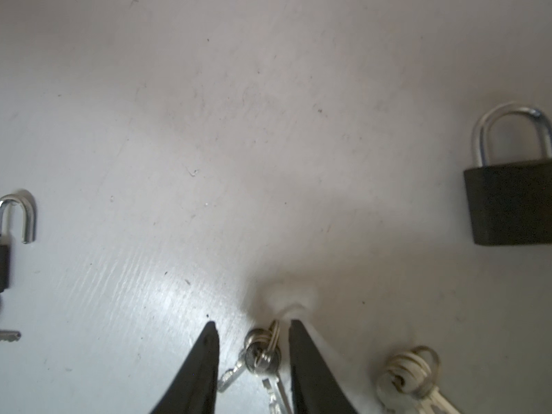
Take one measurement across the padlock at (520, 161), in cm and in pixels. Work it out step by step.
Actual size ≈ 5.4 cm
Edges: (520, 104), (520, 244)
Size in pixels = 244 - 104 = 140 px
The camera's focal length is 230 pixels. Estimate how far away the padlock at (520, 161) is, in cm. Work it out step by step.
Depth = focal length · actual size / size in pixels = 230 · 5.4 / 140 = 8.9 cm
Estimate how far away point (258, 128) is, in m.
0.119
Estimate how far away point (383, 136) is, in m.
0.106
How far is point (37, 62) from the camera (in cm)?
15.5
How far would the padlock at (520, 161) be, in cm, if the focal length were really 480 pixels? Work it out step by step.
Depth = focal length · actual size / size in pixels = 480 · 5.4 / 140 = 18.5 cm
